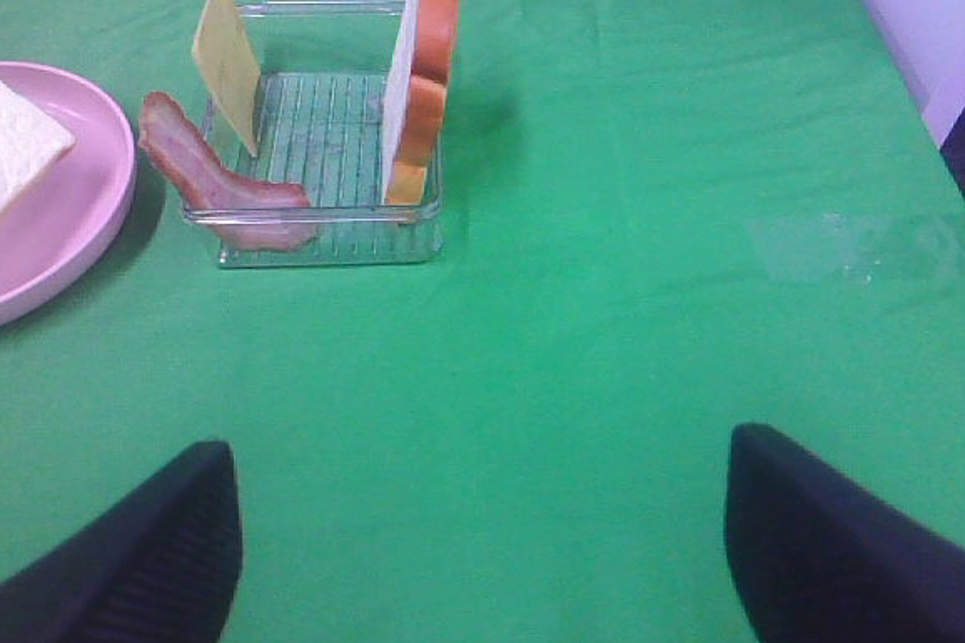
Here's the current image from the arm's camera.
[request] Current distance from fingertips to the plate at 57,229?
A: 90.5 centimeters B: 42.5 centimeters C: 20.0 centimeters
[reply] B
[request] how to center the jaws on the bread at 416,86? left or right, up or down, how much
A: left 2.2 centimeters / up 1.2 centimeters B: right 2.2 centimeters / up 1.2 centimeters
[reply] A
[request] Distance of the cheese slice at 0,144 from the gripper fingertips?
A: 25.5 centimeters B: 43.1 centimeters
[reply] B
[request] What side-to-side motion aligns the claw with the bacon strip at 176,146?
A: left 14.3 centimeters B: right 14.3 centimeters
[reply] A
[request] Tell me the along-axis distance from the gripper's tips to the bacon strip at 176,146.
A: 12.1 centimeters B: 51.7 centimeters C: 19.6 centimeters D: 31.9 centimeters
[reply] D
